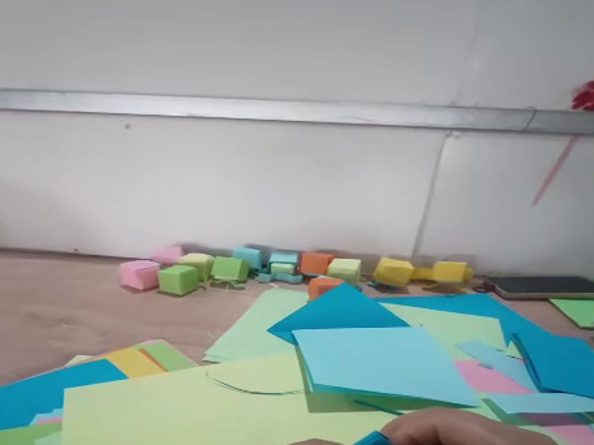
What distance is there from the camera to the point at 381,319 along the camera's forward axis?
0.454 metres

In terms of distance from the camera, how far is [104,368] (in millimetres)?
344

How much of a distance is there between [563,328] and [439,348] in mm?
188

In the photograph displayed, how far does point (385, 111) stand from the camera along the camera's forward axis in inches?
23.34

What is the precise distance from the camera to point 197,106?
605 mm

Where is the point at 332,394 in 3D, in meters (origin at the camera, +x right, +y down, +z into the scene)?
(0.031, 0.189, 0.312)

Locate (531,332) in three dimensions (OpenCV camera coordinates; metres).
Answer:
(0.275, 0.169, 0.465)

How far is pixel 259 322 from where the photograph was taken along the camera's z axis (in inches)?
17.94

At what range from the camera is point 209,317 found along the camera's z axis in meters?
0.467

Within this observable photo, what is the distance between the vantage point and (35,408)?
11.07 inches

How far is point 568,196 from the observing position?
63.2cm

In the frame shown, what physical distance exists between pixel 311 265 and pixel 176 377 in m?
0.298

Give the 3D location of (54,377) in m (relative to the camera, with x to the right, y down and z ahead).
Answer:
(-0.219, 0.179, 0.329)

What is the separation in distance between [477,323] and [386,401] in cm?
22.6

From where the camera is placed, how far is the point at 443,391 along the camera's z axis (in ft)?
1.066

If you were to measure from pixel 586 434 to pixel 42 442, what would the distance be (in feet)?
1.361

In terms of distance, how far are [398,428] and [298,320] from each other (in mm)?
267

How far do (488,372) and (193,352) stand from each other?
290 mm
